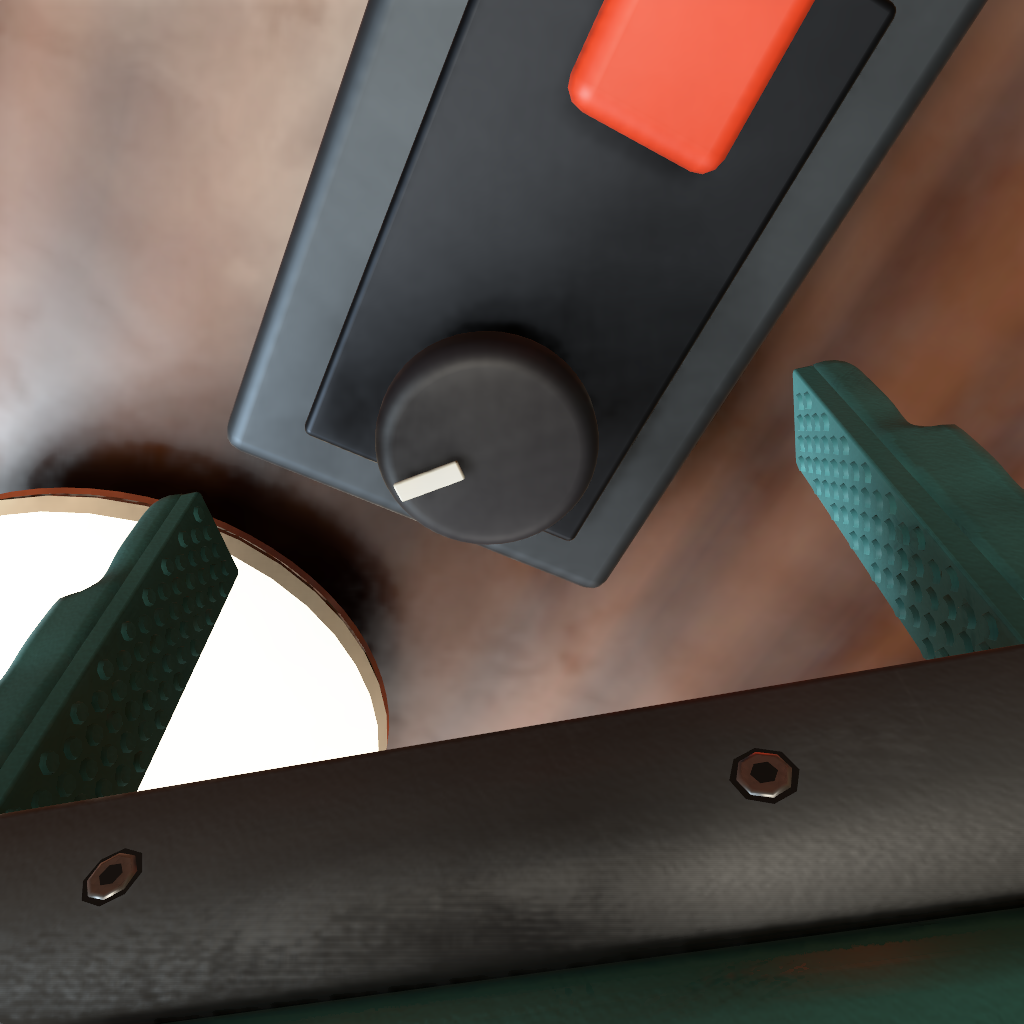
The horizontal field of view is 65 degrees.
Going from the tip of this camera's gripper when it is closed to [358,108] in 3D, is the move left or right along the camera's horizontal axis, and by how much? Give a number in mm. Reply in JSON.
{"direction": "left", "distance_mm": 25}

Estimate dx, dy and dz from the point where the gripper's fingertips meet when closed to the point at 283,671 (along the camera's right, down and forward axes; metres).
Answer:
(-0.058, 0.049, 0.060)

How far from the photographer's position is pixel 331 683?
21.5 centimetres

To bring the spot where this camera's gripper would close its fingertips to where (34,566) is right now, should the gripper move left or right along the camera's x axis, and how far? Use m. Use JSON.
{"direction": "left", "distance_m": 0.113}

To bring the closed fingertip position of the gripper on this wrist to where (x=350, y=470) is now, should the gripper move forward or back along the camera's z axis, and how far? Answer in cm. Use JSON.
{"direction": "forward", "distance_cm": 3.3}

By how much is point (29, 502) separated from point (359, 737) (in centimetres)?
10.3

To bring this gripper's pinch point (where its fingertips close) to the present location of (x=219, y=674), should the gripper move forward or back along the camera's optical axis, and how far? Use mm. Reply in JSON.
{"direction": "forward", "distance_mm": 60}

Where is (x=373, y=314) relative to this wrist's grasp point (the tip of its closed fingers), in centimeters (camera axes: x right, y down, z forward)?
(-2.5, -3.3, 0.9)

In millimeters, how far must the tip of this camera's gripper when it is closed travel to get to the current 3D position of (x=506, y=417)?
14

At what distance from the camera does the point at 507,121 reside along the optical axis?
0.144m

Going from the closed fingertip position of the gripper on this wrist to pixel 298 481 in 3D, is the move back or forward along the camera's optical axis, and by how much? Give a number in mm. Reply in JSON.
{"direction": "forward", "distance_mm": 66}

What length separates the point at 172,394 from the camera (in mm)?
205

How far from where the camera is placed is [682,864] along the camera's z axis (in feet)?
0.175

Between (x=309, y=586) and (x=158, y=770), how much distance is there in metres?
0.078

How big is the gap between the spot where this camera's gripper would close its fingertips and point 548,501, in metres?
0.011

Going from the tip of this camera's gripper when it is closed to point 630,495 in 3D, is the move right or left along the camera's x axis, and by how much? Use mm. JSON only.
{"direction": "right", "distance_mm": 31}

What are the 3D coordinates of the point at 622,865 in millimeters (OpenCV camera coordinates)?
(7, 24, 54)

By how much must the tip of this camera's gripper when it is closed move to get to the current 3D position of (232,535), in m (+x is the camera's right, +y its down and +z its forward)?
(-0.066, 0.012, 0.046)

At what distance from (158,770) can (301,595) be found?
0.077m

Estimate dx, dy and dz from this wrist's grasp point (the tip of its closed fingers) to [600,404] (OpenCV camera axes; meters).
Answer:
(0.022, -0.016, 0.019)
